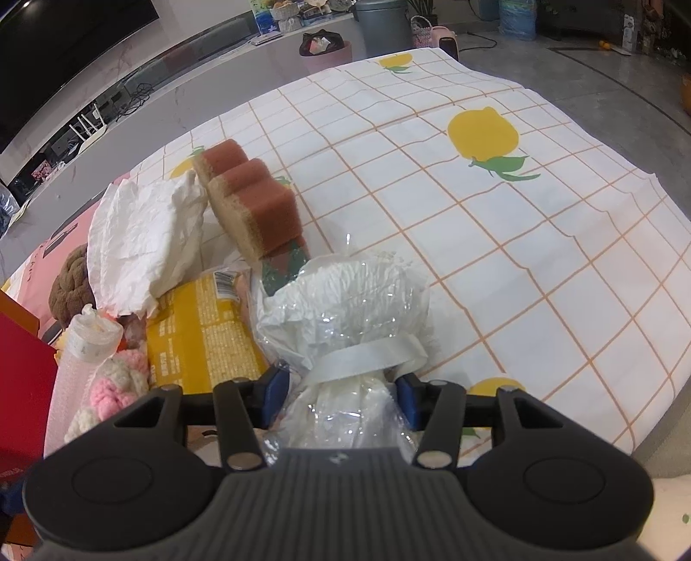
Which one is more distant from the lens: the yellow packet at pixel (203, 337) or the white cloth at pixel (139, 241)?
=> white cloth
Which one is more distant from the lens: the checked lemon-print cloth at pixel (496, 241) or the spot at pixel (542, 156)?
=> spot at pixel (542, 156)
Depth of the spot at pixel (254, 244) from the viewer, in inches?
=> 7.1
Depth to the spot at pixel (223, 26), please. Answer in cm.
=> 119.0
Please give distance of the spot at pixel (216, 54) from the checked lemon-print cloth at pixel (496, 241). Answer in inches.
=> 71.1
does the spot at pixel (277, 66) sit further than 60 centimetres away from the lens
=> yes
